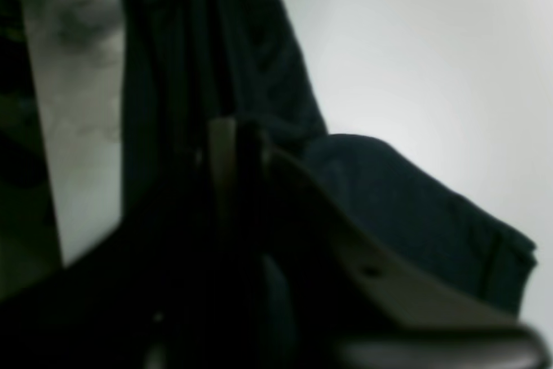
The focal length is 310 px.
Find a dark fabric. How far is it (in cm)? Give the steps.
Position in the image: (456, 242)
Endpoints: (310, 143), (524, 286)
Size in the image = sqrt((524 - 310)**2 + (286 - 143)**2) = 257 px
Physical size ~ 14.7 cm
Distance = focal length * physical size / size in the image = 310 * 14.7 / 257 = 17.7 cm
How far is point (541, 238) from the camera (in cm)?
18.4
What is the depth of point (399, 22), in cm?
23.2
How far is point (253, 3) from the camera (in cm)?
22.8
